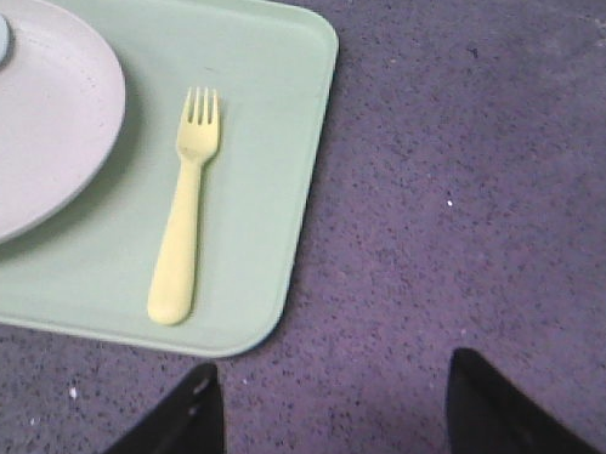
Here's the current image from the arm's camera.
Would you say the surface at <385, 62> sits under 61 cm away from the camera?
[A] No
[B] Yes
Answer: [B]
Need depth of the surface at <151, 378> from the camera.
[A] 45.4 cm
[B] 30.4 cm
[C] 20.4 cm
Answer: [B]
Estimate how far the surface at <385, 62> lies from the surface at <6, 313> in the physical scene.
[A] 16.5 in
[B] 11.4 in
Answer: [B]
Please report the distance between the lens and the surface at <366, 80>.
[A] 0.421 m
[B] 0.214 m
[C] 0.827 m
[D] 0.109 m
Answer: [A]
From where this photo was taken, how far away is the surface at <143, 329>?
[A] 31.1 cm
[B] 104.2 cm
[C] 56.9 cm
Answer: [A]
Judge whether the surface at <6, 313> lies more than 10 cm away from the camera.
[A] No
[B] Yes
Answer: [B]
